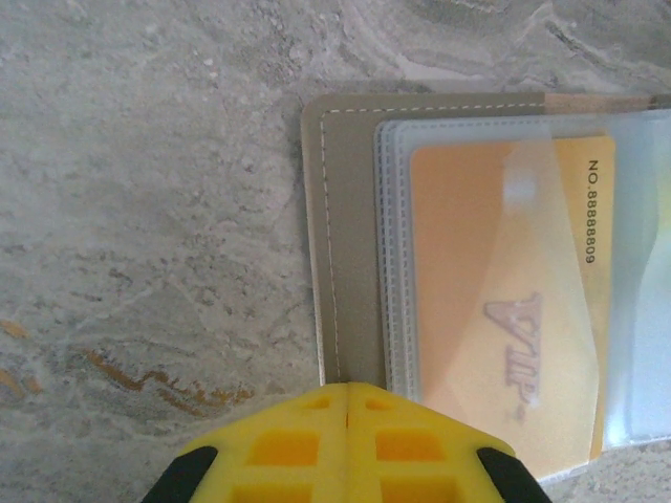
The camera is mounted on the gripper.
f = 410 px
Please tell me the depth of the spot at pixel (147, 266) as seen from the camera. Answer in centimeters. Approx. 7.9 centimeters.
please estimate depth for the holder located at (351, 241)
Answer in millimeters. Approx. 88 millimeters.
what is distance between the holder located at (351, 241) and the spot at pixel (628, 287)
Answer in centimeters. Approx. 7.6 centimeters.
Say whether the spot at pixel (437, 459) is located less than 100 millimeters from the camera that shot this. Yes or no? Yes.
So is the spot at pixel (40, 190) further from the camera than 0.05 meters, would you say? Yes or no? Yes.
